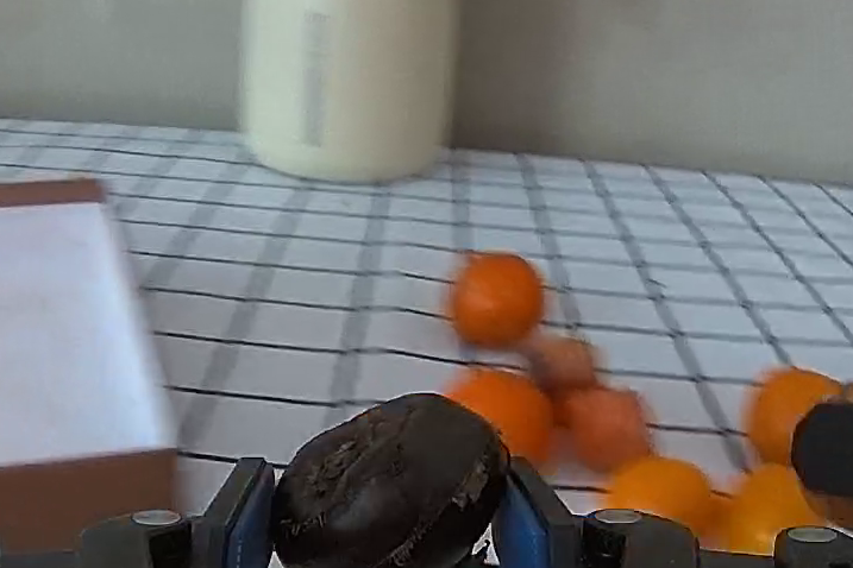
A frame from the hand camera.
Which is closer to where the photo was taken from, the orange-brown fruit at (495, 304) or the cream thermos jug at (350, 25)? the orange-brown fruit
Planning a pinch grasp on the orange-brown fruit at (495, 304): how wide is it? 0.038 m
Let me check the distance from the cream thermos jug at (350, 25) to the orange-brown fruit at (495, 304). 0.234 m
